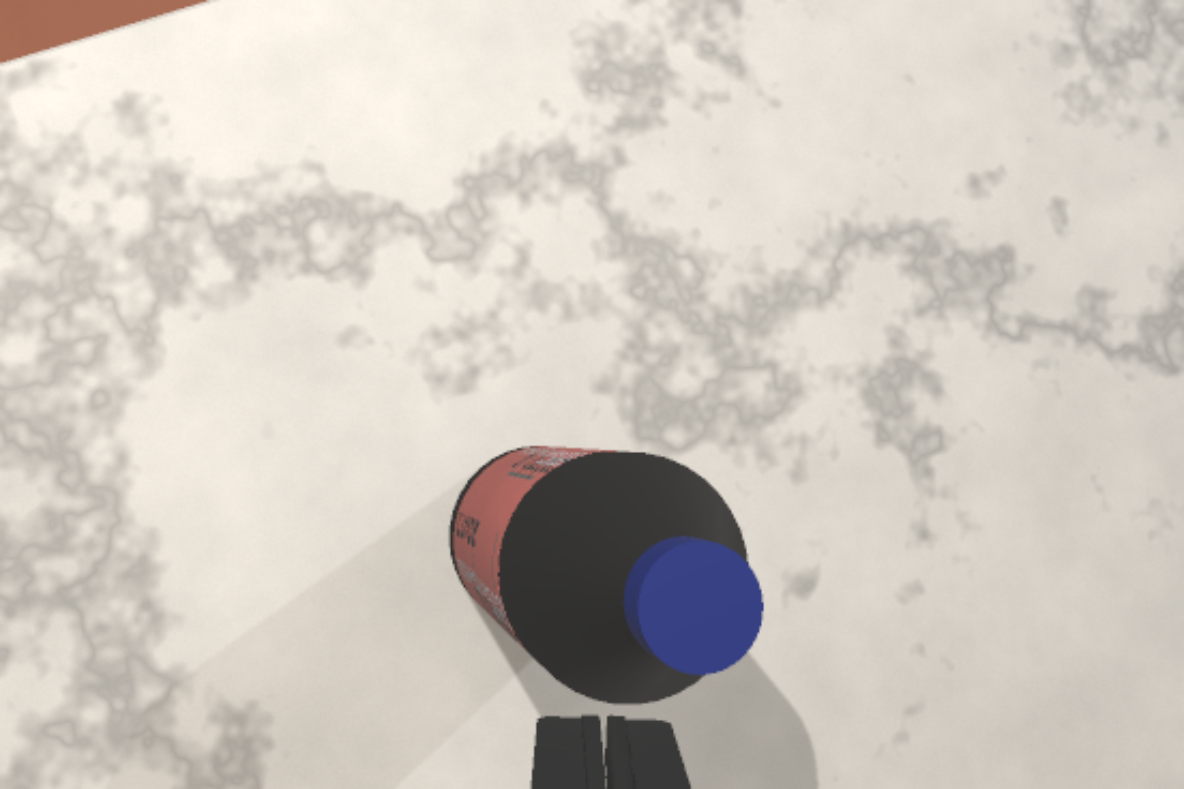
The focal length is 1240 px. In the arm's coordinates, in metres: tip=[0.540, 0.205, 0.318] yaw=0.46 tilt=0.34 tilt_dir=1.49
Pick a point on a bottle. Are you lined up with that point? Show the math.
Bottle: at (608, 569)
Spot straight below the gripper: (393, 524)
Gap right in the picture: about 0.040 m
Gap up in the picture: about 0.002 m
Picture right, in the arm's axes = (cos(yaw), sin(yaw)) = (cos(0.46), sin(0.46)) = (0.896, 0.444)
Picture up, in the arm's axes = (-sin(yaw), cos(yaw)) = (-0.444, 0.896)
Move = gap right * picture right + gap up * picture up = 0.040 * (0.896, 0.444) + 0.002 * (-0.444, 0.896) = (0.035, 0.020) m
Target = tip + move = (0.540, 0.205) + (0.035, 0.020) = (0.575, 0.225) m
Length of the move = sqrt(0.035^2 + 0.020^2) = 0.040 m
Lined up (within 0.02 m)? 0.040 >= 0.02, so no
